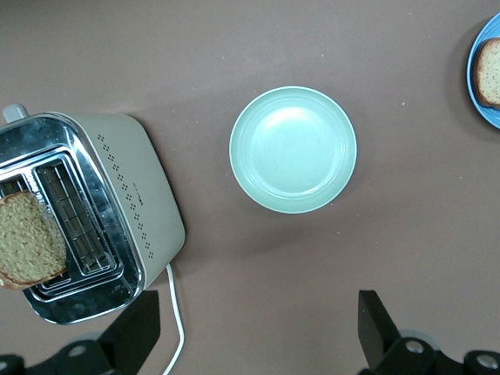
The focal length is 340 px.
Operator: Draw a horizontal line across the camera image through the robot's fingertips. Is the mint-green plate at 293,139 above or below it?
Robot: Above
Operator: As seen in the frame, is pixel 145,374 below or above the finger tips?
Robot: Below
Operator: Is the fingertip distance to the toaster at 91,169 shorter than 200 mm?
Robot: Nope
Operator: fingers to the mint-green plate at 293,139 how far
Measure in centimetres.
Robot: 39.5 cm
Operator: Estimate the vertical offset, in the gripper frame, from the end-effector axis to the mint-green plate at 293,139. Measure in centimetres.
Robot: Up by 7.7 cm
